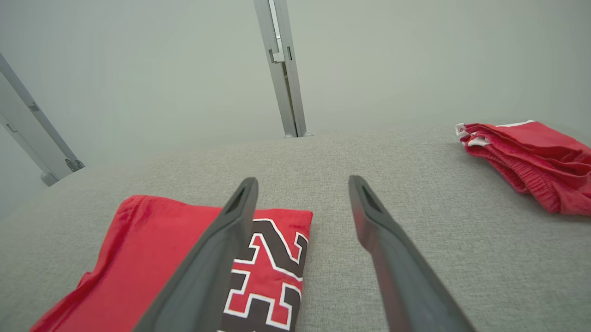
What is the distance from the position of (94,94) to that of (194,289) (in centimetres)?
105.5

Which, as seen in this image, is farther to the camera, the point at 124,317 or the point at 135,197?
the point at 135,197

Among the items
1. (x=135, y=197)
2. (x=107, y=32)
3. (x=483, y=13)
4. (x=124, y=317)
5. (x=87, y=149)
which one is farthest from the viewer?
(x=87, y=149)

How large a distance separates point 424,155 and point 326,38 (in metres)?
0.44

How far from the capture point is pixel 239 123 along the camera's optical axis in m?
0.78

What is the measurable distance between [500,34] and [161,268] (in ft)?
2.69

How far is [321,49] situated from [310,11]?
92 mm

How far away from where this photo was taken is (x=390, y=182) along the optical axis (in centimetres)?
28.1

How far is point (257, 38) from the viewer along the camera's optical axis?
626mm

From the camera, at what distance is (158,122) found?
824mm

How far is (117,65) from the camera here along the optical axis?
2.372ft

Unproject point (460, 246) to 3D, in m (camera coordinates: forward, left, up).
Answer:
(0.198, -0.147, -0.074)

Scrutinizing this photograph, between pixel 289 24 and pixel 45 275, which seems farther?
pixel 289 24

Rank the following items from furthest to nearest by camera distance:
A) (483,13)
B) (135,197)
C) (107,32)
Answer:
(107,32) → (483,13) → (135,197)

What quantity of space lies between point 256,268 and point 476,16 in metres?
0.72

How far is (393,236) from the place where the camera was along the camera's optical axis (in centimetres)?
7.4

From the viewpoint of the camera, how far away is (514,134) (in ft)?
0.78

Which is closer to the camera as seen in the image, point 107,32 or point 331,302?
point 331,302

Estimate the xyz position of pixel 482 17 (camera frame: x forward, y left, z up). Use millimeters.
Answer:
(522, -449, 350)

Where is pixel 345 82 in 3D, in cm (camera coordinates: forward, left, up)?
(65.5, -14.5, 23.2)

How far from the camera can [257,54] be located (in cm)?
65.0

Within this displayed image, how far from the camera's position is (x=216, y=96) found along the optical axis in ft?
2.41

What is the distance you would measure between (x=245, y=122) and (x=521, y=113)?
0.82 metres
